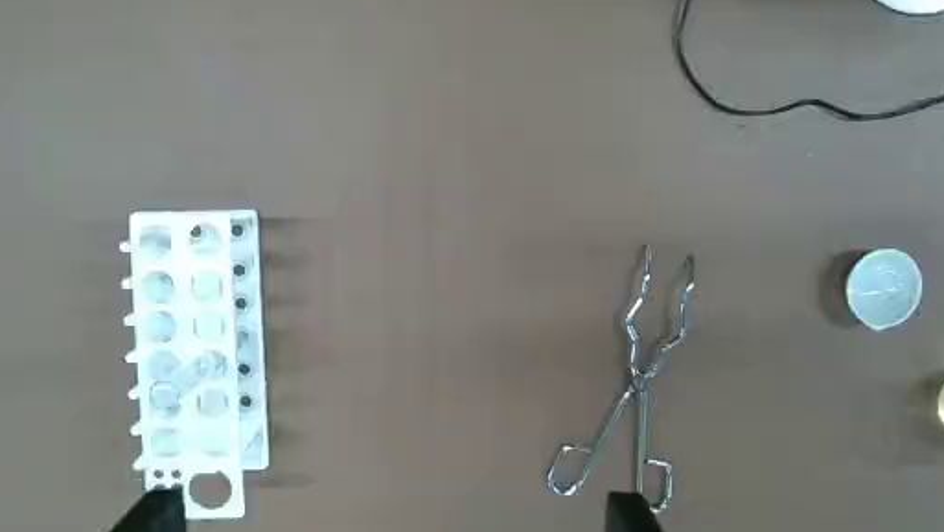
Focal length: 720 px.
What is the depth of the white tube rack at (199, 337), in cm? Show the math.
True span ~ 22.5 cm
Opposite edges: (190, 210), (204, 519)
Span in the image = sqrt((204 - 190)**2 + (519 - 210)**2) = 309 px
Distance = focal length * true span / span in the image = 720 * 22.5 / 309 = 52.4 cm
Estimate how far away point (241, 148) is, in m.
0.58
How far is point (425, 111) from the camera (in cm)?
58.5
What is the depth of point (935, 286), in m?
0.62
